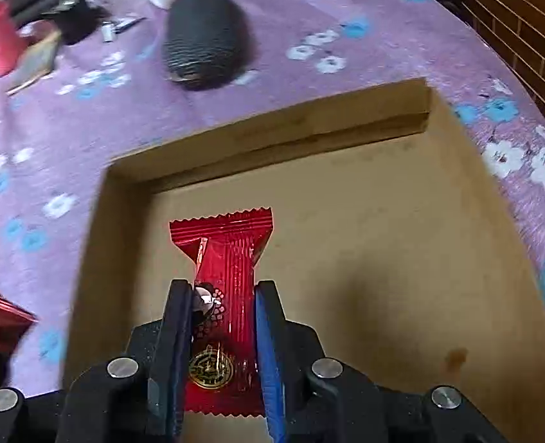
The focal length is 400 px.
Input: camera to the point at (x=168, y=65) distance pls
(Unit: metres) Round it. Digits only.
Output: 0.29
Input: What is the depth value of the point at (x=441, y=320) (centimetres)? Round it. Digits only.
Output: 17
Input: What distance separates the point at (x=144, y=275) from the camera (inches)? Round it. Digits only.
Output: 9
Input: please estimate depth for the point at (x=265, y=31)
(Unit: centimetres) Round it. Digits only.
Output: 33
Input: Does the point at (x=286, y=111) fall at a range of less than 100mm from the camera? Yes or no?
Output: no
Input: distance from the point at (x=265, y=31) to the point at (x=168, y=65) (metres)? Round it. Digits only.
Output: 0.10
